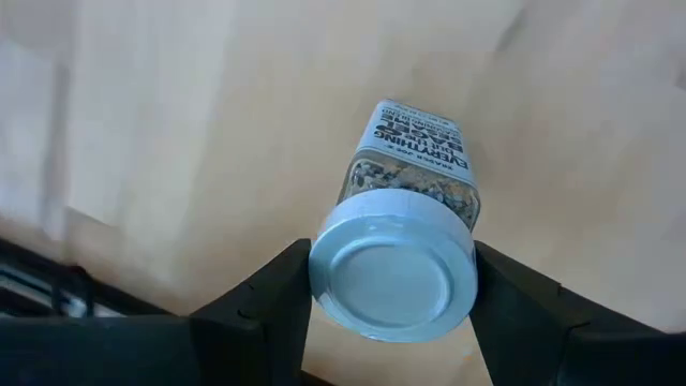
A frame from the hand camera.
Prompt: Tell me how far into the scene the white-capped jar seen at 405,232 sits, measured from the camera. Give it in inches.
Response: 3.1 inches

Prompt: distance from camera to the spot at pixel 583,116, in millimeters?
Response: 188 millimeters

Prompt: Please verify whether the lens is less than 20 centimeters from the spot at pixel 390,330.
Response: Yes

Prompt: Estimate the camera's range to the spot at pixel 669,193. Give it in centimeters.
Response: 19.5 centimeters

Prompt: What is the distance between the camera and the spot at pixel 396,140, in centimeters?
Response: 11.7 centimeters

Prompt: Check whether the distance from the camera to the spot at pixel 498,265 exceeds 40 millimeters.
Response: Yes

